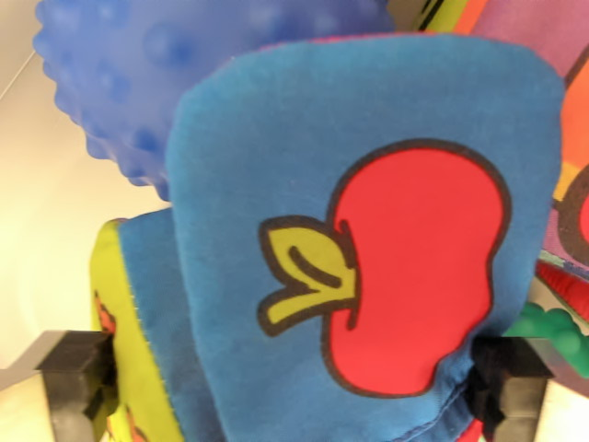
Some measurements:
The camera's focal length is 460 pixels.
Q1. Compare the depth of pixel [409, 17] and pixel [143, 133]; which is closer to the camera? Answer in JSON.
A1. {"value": "pixel [143, 133]"}

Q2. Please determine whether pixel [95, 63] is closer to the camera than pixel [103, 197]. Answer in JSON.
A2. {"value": true}

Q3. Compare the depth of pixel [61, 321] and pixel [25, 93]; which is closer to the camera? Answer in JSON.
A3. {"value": "pixel [25, 93]"}

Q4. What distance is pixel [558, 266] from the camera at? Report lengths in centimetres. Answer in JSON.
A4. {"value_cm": 11.1}

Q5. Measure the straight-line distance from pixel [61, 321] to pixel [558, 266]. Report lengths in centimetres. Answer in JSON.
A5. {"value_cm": 18.3}

